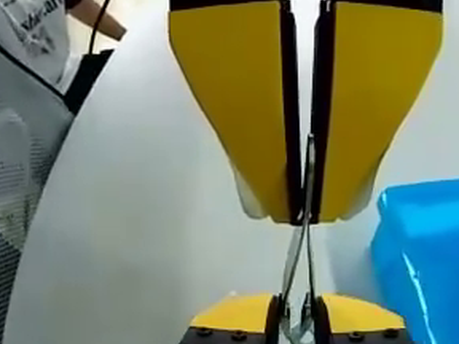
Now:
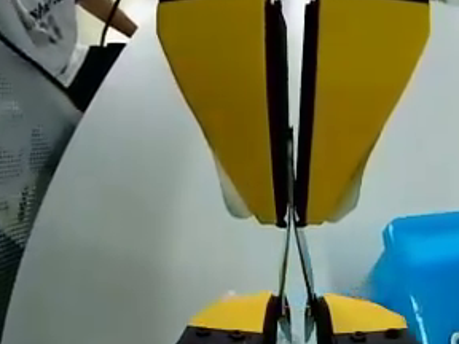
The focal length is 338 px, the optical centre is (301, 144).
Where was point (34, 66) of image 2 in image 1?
[31, 74]
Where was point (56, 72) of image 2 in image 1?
[52, 80]
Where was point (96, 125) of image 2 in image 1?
[89, 127]
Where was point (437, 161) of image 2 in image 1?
[430, 138]
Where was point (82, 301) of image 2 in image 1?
[85, 293]
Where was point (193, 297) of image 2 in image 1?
[194, 280]
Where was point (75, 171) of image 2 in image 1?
[75, 169]
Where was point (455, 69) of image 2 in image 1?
[444, 50]
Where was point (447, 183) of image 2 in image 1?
[440, 159]
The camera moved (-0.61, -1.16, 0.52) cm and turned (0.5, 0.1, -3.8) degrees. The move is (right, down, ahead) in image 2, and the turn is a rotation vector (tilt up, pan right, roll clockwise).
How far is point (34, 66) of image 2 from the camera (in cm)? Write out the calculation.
Match in image 1: (31, 74)
Lens distortion: too large to triangulate
Estimated depth ≈ 22.2 cm
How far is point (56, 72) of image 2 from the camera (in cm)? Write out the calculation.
Match in image 1: (52, 80)
Lens distortion: too large to triangulate
Estimated depth ≈ 66.5 cm
